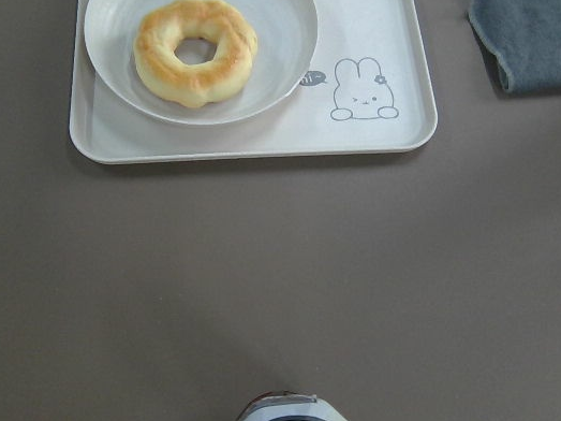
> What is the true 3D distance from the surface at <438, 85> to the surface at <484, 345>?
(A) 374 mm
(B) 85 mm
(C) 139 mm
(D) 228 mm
D
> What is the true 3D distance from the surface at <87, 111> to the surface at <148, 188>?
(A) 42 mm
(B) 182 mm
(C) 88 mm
C
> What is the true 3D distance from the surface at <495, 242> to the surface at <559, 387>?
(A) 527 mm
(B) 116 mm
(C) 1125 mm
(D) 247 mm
B
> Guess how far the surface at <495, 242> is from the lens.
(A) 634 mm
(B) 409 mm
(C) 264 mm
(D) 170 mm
B
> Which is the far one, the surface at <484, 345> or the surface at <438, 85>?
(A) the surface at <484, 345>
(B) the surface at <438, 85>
B
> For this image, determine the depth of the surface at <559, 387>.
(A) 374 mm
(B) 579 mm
A
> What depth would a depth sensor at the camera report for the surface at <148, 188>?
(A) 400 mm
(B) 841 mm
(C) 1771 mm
A
